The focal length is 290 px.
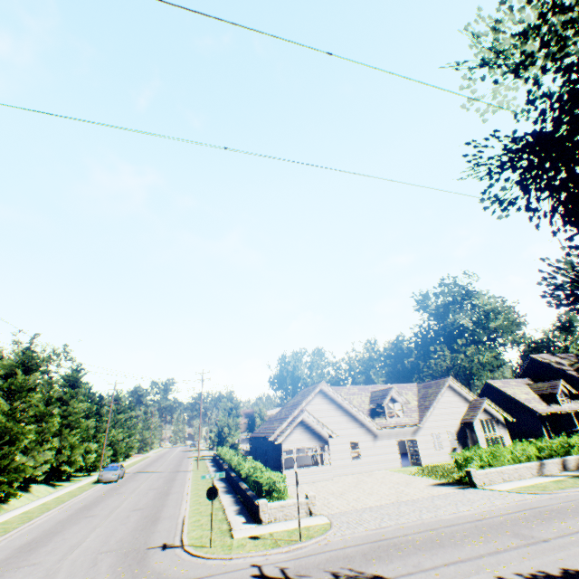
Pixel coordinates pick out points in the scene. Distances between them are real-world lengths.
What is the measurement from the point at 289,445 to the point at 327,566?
14.9m

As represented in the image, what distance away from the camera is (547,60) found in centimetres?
682

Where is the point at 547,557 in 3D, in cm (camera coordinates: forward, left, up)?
(880, -785, -815)

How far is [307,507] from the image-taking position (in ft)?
47.5

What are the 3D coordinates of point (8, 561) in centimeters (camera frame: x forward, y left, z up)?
(1184, 1149, -1112)

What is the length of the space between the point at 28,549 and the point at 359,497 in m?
16.6

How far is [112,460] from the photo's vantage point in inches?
1918

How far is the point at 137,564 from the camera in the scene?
10570mm

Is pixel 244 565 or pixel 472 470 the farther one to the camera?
pixel 472 470

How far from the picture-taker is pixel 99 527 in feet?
50.5

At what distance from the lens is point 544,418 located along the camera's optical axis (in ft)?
120

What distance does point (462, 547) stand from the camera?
9.84m

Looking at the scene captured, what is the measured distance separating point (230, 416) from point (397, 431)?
36.5 metres

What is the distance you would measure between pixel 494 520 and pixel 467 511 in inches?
58.7

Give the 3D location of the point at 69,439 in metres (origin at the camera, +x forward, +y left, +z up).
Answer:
(30.61, 23.29, -15.83)

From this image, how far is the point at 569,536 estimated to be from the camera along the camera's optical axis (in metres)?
10.1

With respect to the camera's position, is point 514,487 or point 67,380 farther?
point 67,380

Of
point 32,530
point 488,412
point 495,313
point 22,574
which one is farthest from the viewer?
point 495,313

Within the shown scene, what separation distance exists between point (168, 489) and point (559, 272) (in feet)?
98.6

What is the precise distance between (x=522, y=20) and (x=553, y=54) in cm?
116

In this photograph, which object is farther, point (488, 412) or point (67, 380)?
point (67, 380)

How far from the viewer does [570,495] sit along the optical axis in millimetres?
14539

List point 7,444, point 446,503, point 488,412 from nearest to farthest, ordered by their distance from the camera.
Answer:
point 446,503, point 7,444, point 488,412
